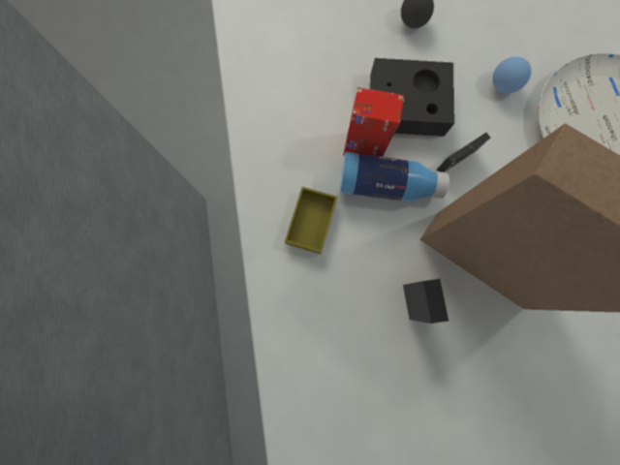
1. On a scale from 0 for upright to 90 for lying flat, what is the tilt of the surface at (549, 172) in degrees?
90 deg
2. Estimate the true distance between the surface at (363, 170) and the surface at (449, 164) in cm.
10cm
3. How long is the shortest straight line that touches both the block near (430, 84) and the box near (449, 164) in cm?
3cm
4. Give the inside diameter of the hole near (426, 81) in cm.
3cm
